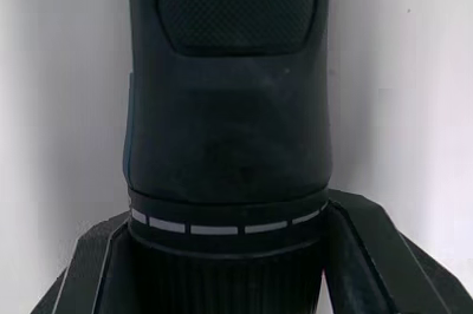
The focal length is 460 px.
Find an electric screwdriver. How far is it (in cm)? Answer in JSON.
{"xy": [227, 154], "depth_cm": 7.1}
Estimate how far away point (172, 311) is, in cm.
8.2
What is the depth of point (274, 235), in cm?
7.4
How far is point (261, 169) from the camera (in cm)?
7.1
